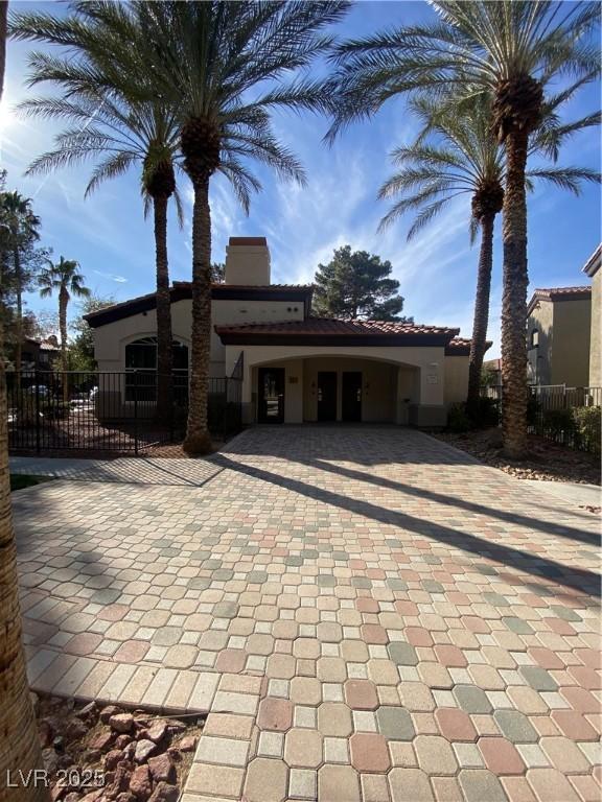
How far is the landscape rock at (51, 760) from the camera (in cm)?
218.0
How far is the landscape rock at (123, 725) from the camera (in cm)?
235.2
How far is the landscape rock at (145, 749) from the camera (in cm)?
220.3
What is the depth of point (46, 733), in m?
2.316
